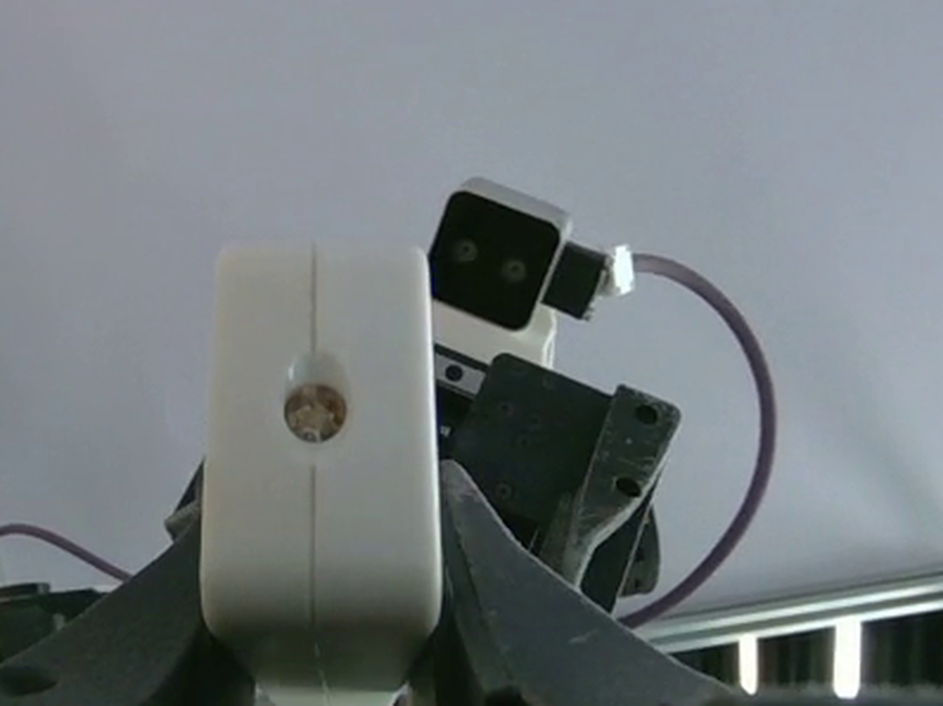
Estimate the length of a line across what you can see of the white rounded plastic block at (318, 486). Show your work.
Physical size ≈ 2.0 cm
Opposite edges: (204, 486), (437, 486)
Size in pixels = 437 - 204 = 233 px
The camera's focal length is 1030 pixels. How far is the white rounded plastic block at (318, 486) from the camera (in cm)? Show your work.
Distance from the camera = focal length · physical size / size in pixels = 1030 · 2.0 / 233 = 8.8 cm
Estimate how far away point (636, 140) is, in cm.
85.3
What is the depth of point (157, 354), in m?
0.870
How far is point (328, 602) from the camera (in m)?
0.084
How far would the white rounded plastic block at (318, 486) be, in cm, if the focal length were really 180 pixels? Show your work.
Distance from the camera = focal length · physical size / size in pixels = 180 · 2.0 / 233 = 1.5 cm
